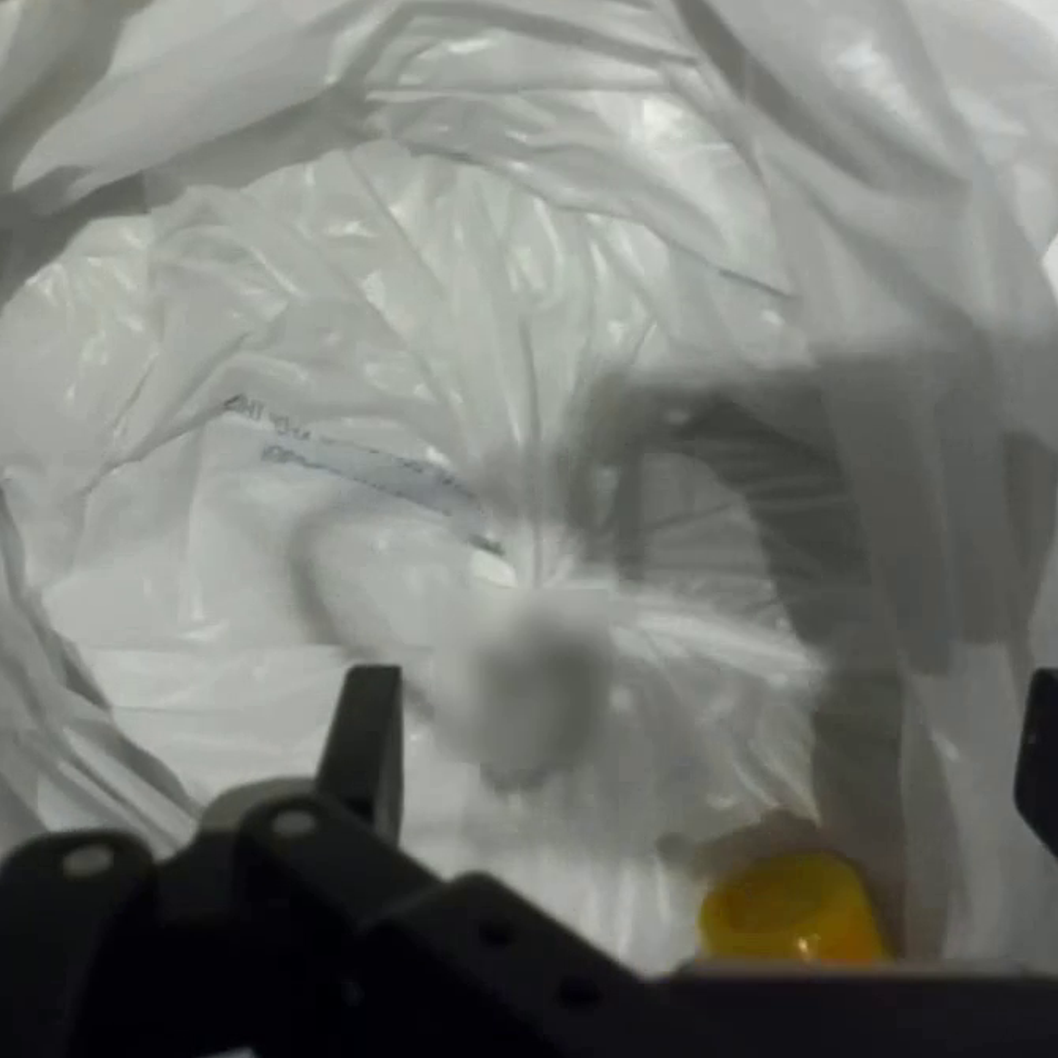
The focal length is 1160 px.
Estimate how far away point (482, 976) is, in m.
0.086
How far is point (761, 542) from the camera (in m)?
0.242
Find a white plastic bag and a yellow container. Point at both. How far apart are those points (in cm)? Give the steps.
White plastic bag: pixel (195, 333), depth: about 25.7 cm
Yellow container: pixel (790, 907), depth: about 25.5 cm
Gap across the image: about 18.3 cm
Depth gap = 25.7 - 25.5 = 0.2 cm
Total distance = sqrt(gap across the image^2 + depth gap^2) = sqrt(18.3^2 + 0.2^2) = 18.3 cm
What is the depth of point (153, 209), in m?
0.249
